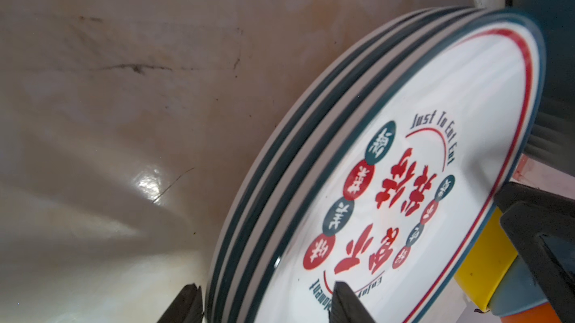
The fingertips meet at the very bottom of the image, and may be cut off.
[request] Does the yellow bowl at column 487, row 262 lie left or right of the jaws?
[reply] Right, as far as I can tell.
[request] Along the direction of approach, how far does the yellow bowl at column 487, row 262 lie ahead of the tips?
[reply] That'd be 109 millimeters.
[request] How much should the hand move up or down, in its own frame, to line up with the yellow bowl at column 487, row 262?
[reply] Go 108 millimeters down.
